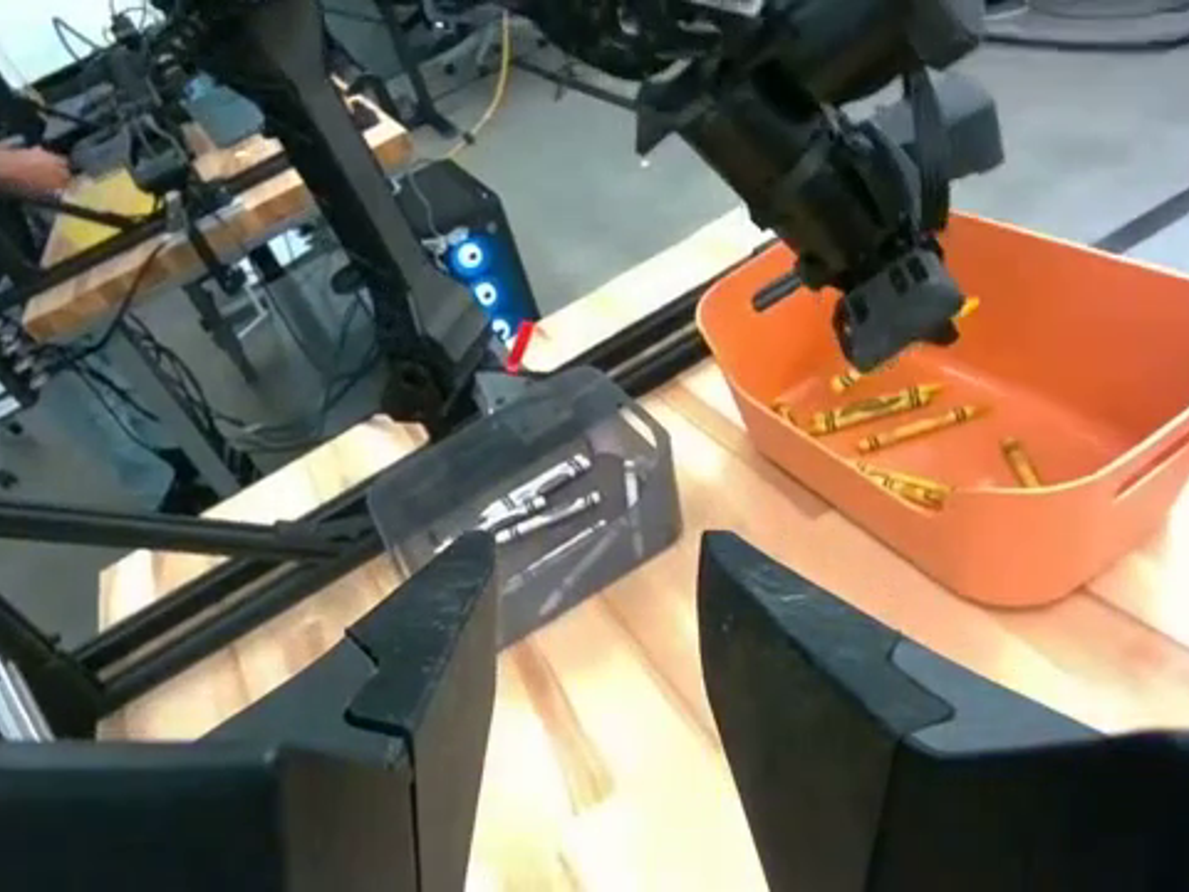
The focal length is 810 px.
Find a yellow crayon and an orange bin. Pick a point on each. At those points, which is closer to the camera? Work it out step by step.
Yellow crayon: at (964, 412), depth ≈ 54.8 cm
Orange bin: at (1106, 350), depth ≈ 47.3 cm
Comparison: 47.3 < 54.8
Closer: orange bin
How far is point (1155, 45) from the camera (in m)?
2.593
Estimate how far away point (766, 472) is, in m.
0.582
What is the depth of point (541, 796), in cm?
45.5
